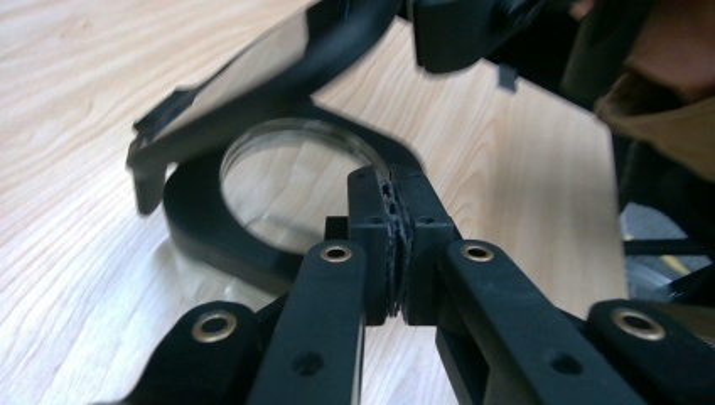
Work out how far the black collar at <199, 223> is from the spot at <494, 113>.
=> 11.7 inches
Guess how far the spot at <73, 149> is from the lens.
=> 7.8 inches
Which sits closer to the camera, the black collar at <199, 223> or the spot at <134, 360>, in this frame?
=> The black collar at <199, 223>
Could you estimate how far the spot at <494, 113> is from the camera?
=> 13.3 inches
